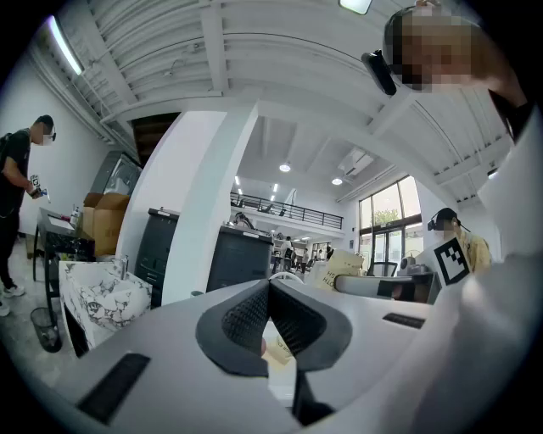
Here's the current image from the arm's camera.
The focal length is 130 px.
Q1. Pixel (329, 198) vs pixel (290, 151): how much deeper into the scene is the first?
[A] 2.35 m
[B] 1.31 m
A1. B

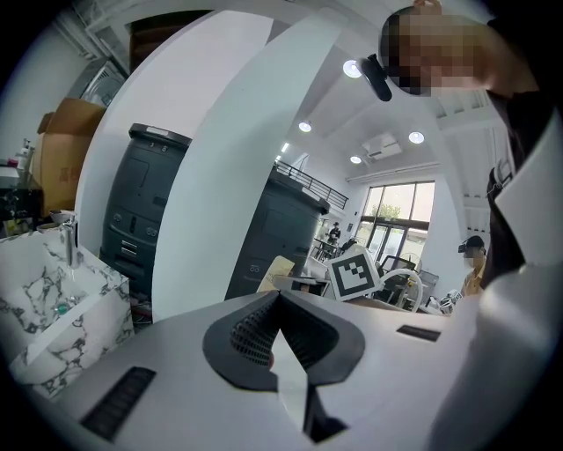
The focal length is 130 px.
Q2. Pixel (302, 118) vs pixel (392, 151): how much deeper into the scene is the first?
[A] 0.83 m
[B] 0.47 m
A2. A

